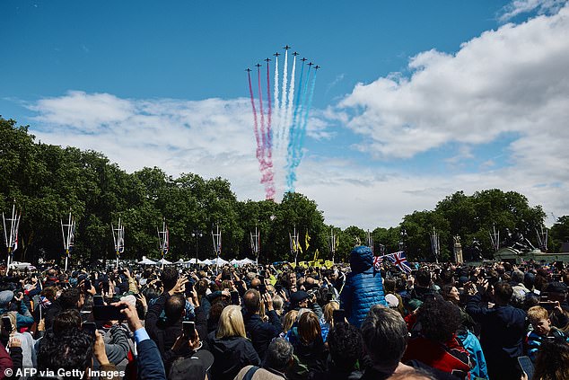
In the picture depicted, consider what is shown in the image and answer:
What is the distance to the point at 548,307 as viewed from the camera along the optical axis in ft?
17.7

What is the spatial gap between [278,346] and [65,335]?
6.49 feet

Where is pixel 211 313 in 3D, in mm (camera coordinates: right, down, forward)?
(-1082, 1832, 6012)

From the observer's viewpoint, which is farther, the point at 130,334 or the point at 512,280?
the point at 512,280

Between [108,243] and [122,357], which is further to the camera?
[108,243]

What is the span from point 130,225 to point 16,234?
18681 mm

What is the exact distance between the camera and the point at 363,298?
20.8 feet

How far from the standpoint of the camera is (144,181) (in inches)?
2685

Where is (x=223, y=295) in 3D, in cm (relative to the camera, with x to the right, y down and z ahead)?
(-111, 192, 743)

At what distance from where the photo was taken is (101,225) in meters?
53.5

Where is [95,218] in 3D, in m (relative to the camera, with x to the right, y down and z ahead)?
(-24.56, 3.73, 52.84)

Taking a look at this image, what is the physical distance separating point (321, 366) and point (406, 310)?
372 centimetres

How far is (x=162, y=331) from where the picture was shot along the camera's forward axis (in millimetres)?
5145

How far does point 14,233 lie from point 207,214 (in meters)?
33.0

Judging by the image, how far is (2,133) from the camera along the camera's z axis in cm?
3909

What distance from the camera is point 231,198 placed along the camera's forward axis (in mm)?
75062

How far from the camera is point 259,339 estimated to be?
19.0 feet

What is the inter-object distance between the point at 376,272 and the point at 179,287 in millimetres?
3218

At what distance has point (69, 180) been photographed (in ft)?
161

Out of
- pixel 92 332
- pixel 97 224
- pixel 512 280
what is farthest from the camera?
pixel 97 224

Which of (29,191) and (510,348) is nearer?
(510,348)

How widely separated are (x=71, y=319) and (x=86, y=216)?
56006 mm

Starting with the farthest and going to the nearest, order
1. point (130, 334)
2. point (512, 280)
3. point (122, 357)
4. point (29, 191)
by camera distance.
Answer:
point (29, 191)
point (512, 280)
point (130, 334)
point (122, 357)
